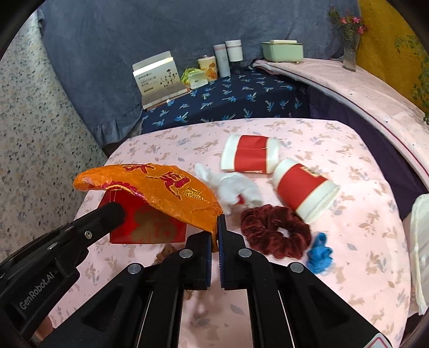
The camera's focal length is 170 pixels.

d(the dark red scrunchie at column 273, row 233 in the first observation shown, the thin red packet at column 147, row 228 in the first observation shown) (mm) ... 130
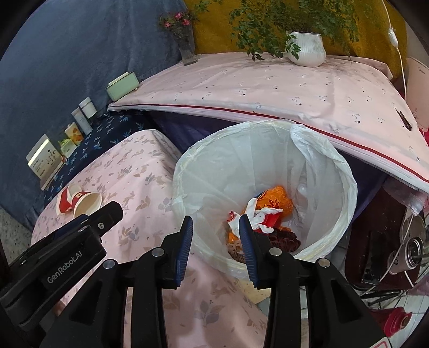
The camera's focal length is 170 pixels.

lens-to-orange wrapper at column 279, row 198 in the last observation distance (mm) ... 357
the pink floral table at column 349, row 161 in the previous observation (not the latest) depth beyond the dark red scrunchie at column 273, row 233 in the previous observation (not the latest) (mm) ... 61
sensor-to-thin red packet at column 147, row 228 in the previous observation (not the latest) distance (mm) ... 125
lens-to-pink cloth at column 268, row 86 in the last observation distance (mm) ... 346
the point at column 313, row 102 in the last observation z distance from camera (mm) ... 257
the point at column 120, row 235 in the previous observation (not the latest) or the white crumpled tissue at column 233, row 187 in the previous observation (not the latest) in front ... point at column 120, row 235 in the previous observation (not the latest)
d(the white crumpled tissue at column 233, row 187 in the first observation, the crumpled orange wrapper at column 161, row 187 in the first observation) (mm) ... 111
